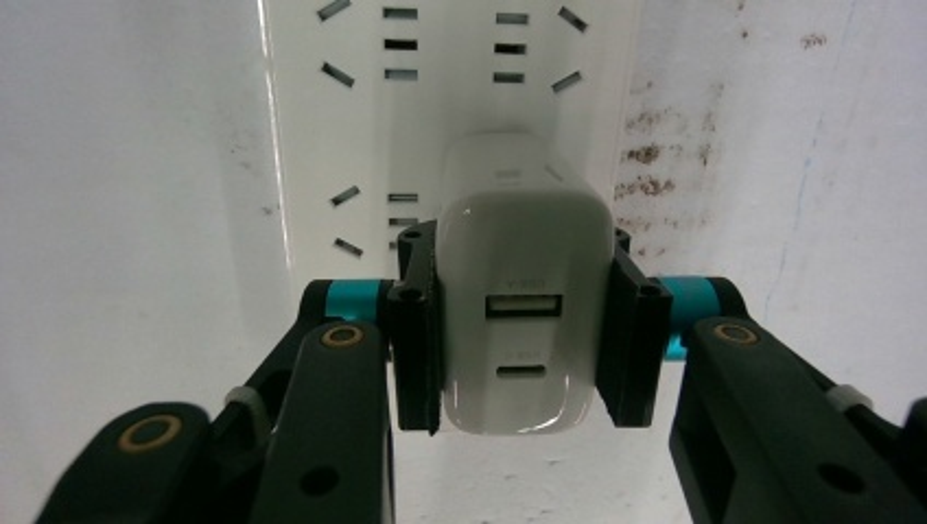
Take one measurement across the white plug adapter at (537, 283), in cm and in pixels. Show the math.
Physical size ≈ 3.0 cm
Edges: (442, 283), (606, 283)
Size in pixels = 606 − 442 = 164 px
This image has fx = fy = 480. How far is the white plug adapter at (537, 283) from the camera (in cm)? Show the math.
Distance = focal length × physical size / size in pixels = 480 × 3.0 / 164 = 8.8 cm
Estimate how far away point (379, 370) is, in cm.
6.7
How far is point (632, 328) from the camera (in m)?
0.082
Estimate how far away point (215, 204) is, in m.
0.144
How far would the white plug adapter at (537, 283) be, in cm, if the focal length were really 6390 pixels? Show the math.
Distance = focal length × physical size / size in pixels = 6390 × 3.0 / 164 = 116.9 cm
